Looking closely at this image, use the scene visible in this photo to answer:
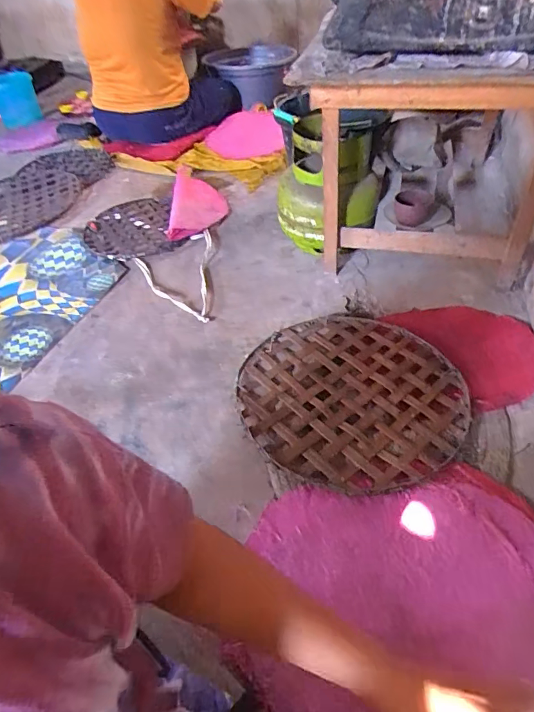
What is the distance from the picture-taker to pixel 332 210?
106.8 centimetres

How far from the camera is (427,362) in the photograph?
3.035ft

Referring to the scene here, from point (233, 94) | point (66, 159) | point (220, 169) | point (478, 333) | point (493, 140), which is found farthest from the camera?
point (233, 94)

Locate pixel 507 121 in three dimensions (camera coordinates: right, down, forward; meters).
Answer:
(0.796, -0.776, 1.487)

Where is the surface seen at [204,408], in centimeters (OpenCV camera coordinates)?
(-12.5, 10.5, 89.5)

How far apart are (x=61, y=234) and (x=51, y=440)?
144.8 centimetres

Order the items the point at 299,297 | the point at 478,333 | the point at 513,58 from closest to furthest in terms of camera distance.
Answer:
the point at 513,58 < the point at 478,333 < the point at 299,297

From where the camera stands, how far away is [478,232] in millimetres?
1045

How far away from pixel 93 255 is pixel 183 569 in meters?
1.161

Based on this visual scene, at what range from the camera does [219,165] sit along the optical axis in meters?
1.822

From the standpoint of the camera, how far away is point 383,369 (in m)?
0.929

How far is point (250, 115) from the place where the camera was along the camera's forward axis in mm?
2001

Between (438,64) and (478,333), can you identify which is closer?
(438,64)

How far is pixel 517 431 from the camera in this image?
2.589ft

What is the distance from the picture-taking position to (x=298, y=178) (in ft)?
3.722

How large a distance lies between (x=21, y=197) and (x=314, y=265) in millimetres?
1251

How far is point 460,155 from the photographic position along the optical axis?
1.593 m

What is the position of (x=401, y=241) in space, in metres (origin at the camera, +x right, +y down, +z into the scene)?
(0.323, -0.277, 1.082)

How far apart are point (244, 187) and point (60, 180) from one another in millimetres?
797

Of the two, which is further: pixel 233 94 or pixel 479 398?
pixel 233 94

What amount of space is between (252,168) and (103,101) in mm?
916

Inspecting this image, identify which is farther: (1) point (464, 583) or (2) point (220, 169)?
(2) point (220, 169)

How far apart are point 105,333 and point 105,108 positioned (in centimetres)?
157.3
